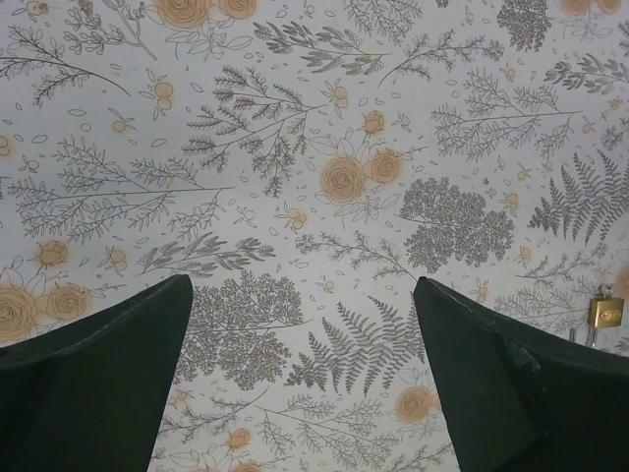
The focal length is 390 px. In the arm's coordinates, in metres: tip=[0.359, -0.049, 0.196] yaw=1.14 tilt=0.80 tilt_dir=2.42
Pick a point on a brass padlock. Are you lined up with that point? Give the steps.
Brass padlock: pixel (605, 310)
Where the gripper would land, going straight down: (245, 236)
Offset right in the image ≈ 0.392 m
Offset up in the image ≈ -0.091 m
Image right, in the arm's axes = (cos(yaw), sin(yaw)) = (cos(1.14), sin(1.14)) = (0.418, 0.909)
Image up, in the arm's axes = (-sin(yaw), cos(yaw)) = (-0.909, 0.418)
Move = offset right × image right + offset up × image up = 0.392 × (0.418, 0.909) + (-0.091) × (-0.909, 0.418) = (0.247, 0.318) m
Target = tip + move = (0.359, -0.049) + (0.247, 0.318) = (0.606, 0.269) m
Distance to move = √(0.247² + 0.318²) = 0.403 m
Lined up (within 0.02 m)? 0.403 ≥ 0.02, so no
